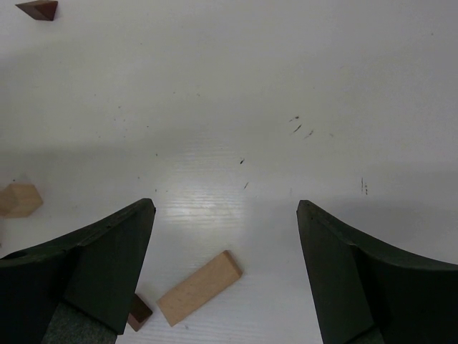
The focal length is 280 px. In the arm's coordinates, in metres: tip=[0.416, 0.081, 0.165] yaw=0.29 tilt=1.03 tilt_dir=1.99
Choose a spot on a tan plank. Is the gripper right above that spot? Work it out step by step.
Tan plank: pixel (220, 272)
Where the gripper would land: (259, 209)
Gap right in the image ≈ -0.039 m
Gap up in the image ≈ -0.064 m
Image right, in the arm's axes = (cos(yaw), sin(yaw)) = (cos(0.29), sin(0.29)) = (0.958, 0.286)
Image up, in the arm's axes = (-sin(yaw), cos(yaw)) = (-0.286, 0.958)
Move = gap right × image right + gap up × image up = -0.039 × (0.958, 0.286) + (-0.064) × (-0.286, 0.958) = (-0.019, -0.072) m
Target = tip + move = (0.416, 0.081) + (-0.019, -0.072) = (0.397, 0.009) m
Distance to move = √((-0.019)² + (-0.072)²) = 0.074 m
Lined up (within 0.02 m)? 0.074 ≥ 0.02, so no
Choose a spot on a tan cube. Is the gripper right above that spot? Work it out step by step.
Tan cube: pixel (19, 200)
Where the gripper would land: (259, 209)
Gap right in the image ≈ -0.270 m
Gap up in the image ≈ 0.008 m
Image right, in the arm's axes = (cos(yaw), sin(yaw)) = (cos(0.29), sin(0.29)) = (0.958, 0.286)
Image up, in the arm's axes = (-sin(yaw), cos(yaw)) = (-0.286, 0.958)
Move = gap right × image right + gap up × image up = -0.270 × (0.958, 0.286) + 0.008 × (-0.286, 0.958) = (-0.261, -0.070) m
Target = tip + move = (0.416, 0.081) + (-0.261, -0.070) = (0.155, 0.011) m
Distance to move = √((-0.261)² + (-0.070)²) = 0.270 m
Lined up (within 0.02 m)? 0.270 ≥ 0.02, so no
